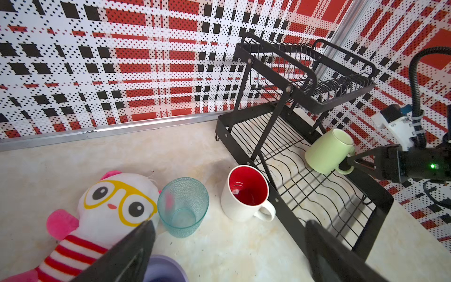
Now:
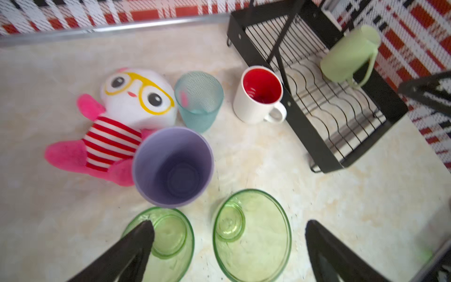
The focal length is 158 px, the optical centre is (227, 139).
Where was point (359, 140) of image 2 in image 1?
[356, 234]
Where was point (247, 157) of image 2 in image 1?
[238, 266]
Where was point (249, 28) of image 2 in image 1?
[235, 126]
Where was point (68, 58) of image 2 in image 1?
[59, 160]
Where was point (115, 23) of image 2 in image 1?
[116, 124]
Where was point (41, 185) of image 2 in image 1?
out of view
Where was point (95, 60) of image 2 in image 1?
[85, 160]
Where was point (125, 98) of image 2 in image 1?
[104, 211]
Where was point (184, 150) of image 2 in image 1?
[161, 273]
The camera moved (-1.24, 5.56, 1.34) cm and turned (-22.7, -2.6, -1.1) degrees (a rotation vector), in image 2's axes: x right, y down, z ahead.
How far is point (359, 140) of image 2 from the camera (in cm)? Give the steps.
Same point in image 1: (356, 234)
Lens distortion: small, but non-square pixels can throw off triangulation
Depth ≈ 37.9 cm
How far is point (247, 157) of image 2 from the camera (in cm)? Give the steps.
Same point in image 1: (238, 266)
Lens distortion: small, but non-square pixels can throw off triangulation
Depth ≈ 33.6 cm
